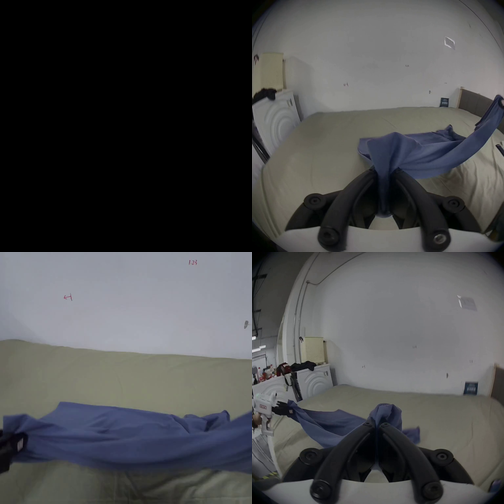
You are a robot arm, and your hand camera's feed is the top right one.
closer one? the spot at <462, 122> / the spot at <383, 106>
(A) the spot at <383, 106>
(B) the spot at <462, 122>
B
Can you tell me whether the spot at <349, 162> or the spot at <367, 106> is closer to the camera?
(A) the spot at <367, 106>
(B) the spot at <349, 162>
B
From where this photo was taken, how far away is the spot at <428, 120>?
(A) 25.7 in
(B) 18.1 in
A
How far apart, point to point, are the spot at <406, 54> and the spot at <462, 122>?
(A) 35.4 in
(B) 75.7 in
A
What's the straight distance from the spot at <428, 120> over to the spot at <396, 54>?
(A) 6.2 in
(B) 29.1 in
(C) 13.4 in
B
